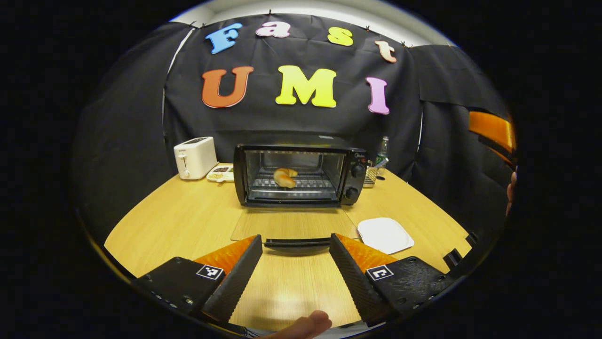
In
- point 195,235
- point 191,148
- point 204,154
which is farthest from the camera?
point 204,154

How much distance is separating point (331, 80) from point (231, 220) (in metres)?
0.880

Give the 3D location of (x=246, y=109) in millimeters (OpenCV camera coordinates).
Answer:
(-266, -369, 683)

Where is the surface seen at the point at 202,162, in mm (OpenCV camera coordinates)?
(-373, -45, 500)

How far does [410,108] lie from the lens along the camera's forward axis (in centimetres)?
70.8

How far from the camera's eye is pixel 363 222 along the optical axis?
32.0 centimetres

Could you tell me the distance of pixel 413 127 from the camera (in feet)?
2.441

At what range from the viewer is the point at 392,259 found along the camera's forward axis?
0.077 metres

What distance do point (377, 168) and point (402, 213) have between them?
207mm

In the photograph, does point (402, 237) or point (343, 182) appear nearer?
point (402, 237)

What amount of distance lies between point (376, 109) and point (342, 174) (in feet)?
2.224

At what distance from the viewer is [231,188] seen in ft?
1.522

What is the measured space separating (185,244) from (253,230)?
0.537ft

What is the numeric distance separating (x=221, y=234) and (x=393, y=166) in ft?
3.387

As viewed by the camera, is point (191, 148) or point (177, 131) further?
point (177, 131)

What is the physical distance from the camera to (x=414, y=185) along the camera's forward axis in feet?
2.801

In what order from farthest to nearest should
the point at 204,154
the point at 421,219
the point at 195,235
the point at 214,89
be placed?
the point at 214,89
the point at 204,154
the point at 421,219
the point at 195,235

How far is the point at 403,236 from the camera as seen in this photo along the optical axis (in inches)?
9.94

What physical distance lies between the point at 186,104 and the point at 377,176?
110.5cm

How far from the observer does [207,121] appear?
0.665 metres

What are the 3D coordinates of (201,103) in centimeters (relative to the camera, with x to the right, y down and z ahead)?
(-53.8, -43.4, 62.0)

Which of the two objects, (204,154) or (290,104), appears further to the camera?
(290,104)

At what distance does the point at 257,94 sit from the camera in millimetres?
665
